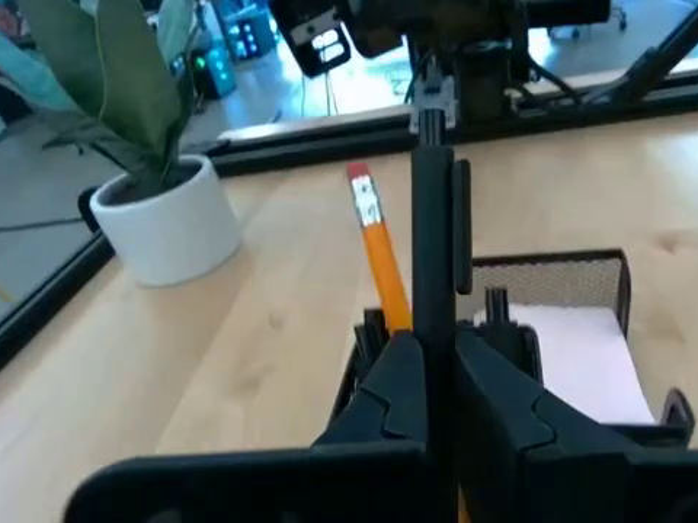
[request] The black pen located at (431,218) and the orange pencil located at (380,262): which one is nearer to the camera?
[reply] The black pen sits closer.
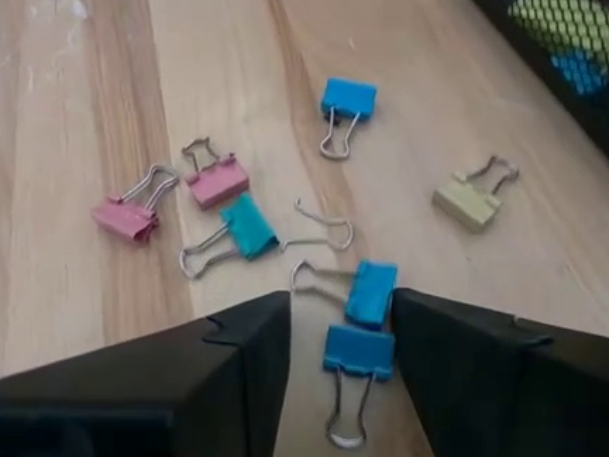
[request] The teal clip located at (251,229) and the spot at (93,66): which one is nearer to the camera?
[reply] The teal clip located at (251,229) sits closer.
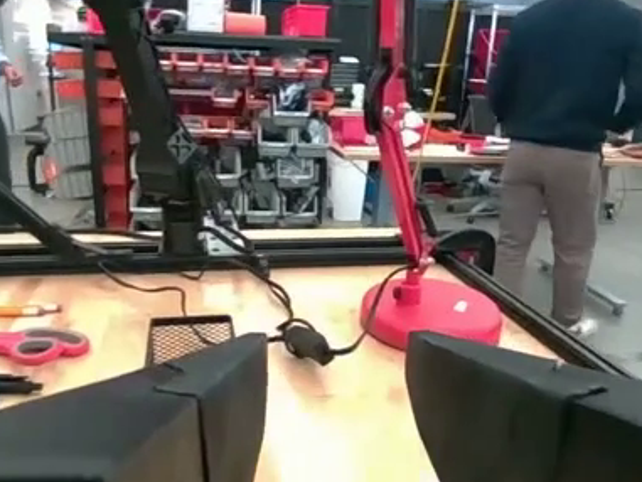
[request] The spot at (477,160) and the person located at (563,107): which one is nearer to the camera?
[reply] The person located at (563,107) sits closer.
